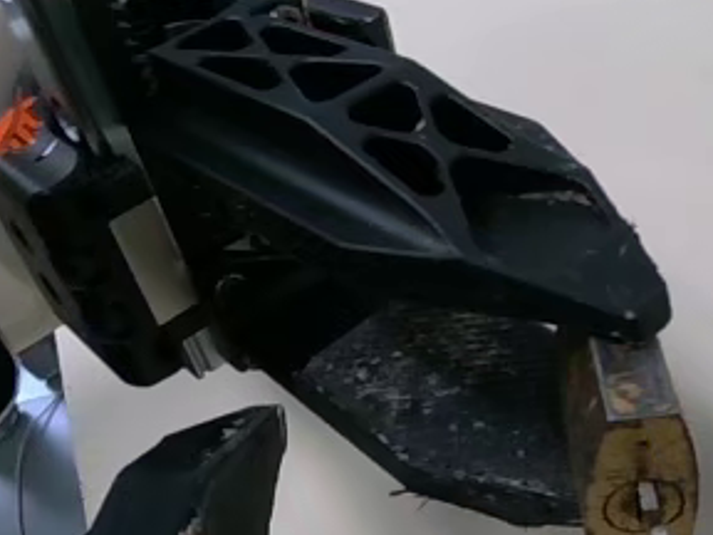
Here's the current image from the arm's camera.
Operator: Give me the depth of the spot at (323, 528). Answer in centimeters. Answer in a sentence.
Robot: It's 23.0cm away.
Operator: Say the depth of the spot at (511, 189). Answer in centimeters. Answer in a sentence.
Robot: I'd estimate 10.3cm.
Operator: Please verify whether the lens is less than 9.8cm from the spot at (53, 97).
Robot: no
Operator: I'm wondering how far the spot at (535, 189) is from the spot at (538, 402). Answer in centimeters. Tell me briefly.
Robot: Somewhere around 3.1cm.
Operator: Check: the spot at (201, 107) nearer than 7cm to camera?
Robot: no
